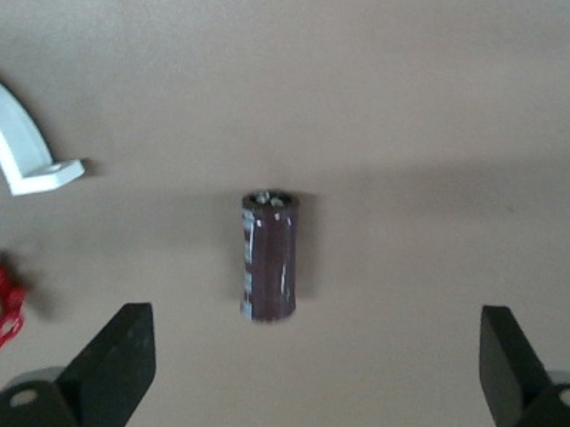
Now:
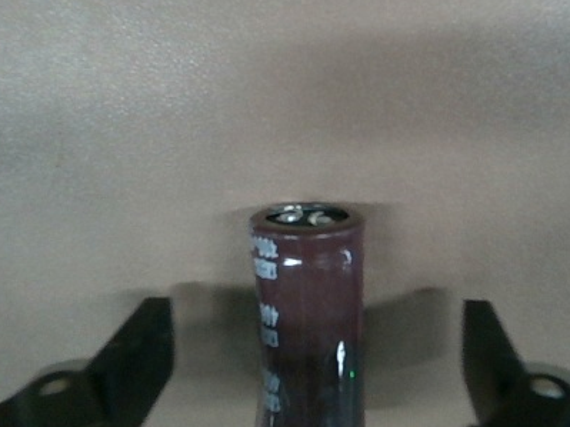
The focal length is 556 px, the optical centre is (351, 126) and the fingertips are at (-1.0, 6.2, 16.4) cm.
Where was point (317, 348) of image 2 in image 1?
[270, 264]
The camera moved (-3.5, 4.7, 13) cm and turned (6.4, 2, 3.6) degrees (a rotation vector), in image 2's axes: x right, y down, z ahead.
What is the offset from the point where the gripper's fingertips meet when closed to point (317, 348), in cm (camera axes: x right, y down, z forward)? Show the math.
In image 1: (270, 264)
Lens distortion: small
With the camera's turn undone = (270, 264) rotated by (-6.4, -2, -3.6) degrees = (258, 339)
Parallax in x = 258 - 317 = -59 px
Pixels from centre = 258 - 351 = -93 px
Depth = (focal length * move right - pixels from centre * move ahead) / parallax = (556 * (-3.5) - (-93) * 13) / (-59) = (-1946 - (-1209)) / (-59) = -737 / (-59) = 12.5 cm
Right of the camera = (x - centre x) * depth / focal length = (317 - 351) * 12.5 / 556 = -0.8 cm
Down from the camera = (y - centre y) * depth / focal length = (348 - 126) * 12.5 / 556 = 5.0 cm
Offset = (right, down, depth) - fingertips = (-0.8, 5.0, 12.5) - (-1.0, 6.2, 16.4) = (0.2, -1.2, -3.9) cm
Between the fingers? maybe
